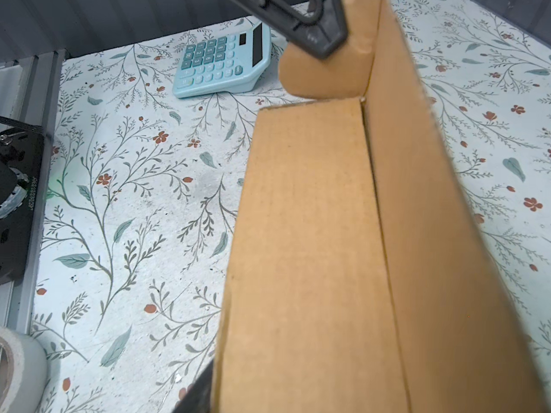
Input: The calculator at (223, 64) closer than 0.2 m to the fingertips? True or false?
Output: False
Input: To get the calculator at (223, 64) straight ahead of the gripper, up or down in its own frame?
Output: Up
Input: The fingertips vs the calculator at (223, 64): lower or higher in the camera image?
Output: Lower
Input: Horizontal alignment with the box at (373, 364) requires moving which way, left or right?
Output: Right
